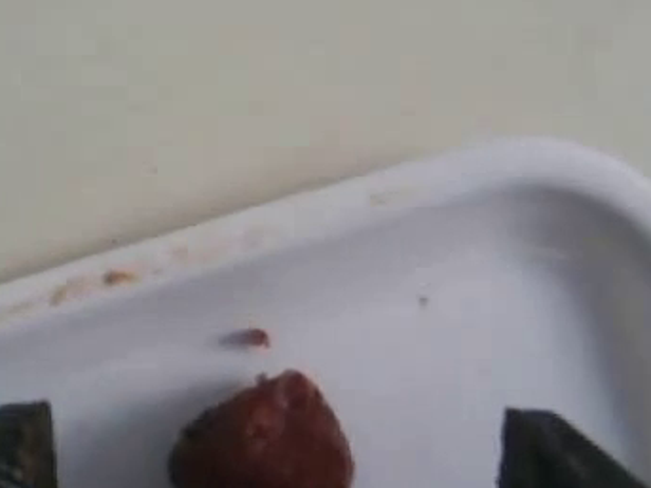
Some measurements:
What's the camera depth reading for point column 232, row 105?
14.5 centimetres
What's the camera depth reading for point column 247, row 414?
12.8 centimetres
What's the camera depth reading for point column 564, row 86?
15.1 centimetres
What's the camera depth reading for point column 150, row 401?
14.1 centimetres
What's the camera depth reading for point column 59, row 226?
14.2 centimetres
